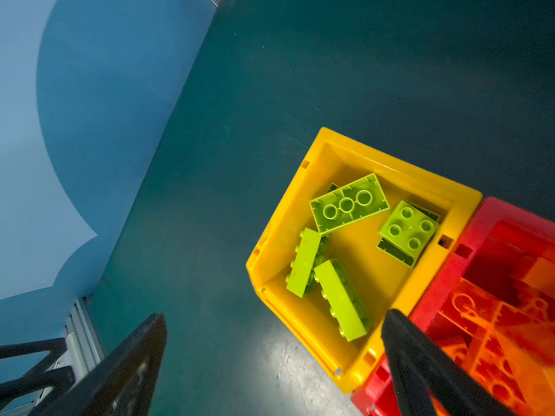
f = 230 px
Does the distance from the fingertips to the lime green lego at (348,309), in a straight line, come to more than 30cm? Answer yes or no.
No.
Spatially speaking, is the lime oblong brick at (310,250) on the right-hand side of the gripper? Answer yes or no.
Yes.
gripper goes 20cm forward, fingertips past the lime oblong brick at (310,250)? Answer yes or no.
Yes.
